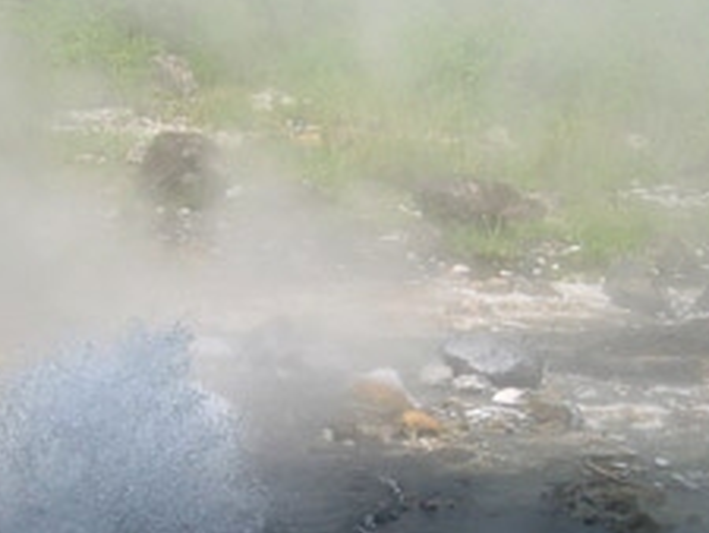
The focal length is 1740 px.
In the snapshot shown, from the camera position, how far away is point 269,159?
34.6 ft

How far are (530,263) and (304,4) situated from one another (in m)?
3.22

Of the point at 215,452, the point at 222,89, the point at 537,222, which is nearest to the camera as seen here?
the point at 215,452

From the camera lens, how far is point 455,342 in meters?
6.94

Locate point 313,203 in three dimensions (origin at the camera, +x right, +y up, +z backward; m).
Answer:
(-0.23, 0.35, -9.85)

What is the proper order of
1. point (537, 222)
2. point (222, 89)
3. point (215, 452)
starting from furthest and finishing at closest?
point (222, 89), point (537, 222), point (215, 452)

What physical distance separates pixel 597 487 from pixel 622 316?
2636mm

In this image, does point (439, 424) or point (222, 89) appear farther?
point (222, 89)

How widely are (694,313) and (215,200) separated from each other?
291cm

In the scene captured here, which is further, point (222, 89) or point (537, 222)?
point (222, 89)

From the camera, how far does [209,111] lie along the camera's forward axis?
11662mm

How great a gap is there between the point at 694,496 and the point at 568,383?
4.45 feet

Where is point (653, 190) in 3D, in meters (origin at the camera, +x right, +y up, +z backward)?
(1.85, 0.47, -10.81)

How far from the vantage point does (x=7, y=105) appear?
415 inches

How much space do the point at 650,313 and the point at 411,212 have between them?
1.98 m

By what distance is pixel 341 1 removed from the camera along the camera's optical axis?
1149cm

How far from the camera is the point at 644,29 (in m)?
12.4

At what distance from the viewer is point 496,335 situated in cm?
751

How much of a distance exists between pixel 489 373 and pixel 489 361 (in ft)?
0.23

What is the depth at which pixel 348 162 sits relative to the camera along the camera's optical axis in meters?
10.5

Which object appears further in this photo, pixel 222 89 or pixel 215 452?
pixel 222 89

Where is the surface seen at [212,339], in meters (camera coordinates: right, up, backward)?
(-0.59, -0.30, -7.24)

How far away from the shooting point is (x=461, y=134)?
11386mm
